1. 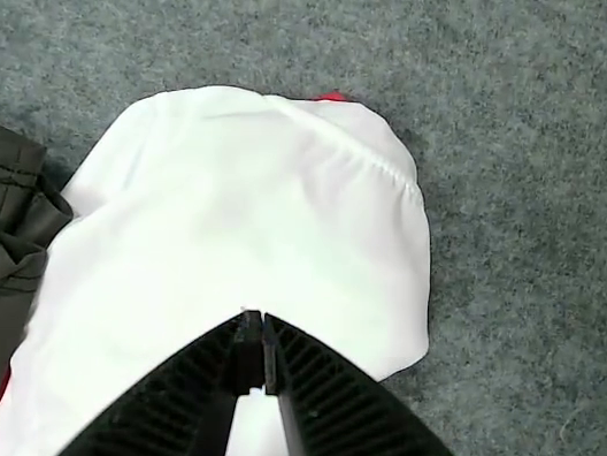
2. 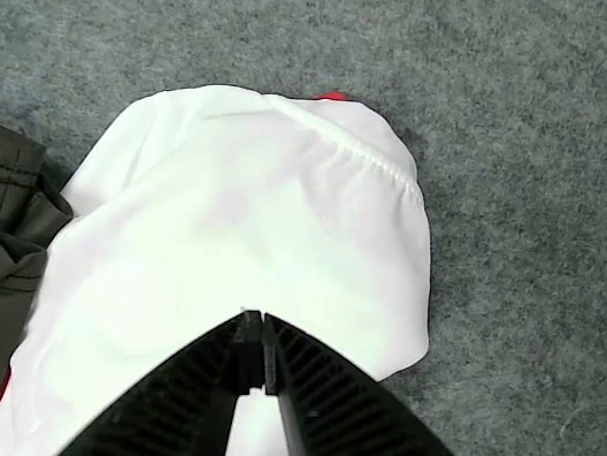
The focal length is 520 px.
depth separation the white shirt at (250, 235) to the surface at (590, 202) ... 3.9 cm
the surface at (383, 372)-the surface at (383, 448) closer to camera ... The surface at (383, 448)
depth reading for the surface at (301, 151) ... 21.8 cm
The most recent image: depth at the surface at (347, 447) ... 8.3 cm
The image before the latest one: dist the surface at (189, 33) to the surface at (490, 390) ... 22.0 cm
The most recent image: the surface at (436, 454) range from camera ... 8.1 cm
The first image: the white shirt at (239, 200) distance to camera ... 21.0 cm
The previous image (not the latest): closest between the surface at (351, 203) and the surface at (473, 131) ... The surface at (351, 203)
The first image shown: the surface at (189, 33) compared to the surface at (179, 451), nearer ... The surface at (179, 451)
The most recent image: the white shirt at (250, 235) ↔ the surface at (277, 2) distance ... 11.9 cm
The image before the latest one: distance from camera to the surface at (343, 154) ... 22.0 cm
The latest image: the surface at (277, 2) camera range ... 25.1 cm
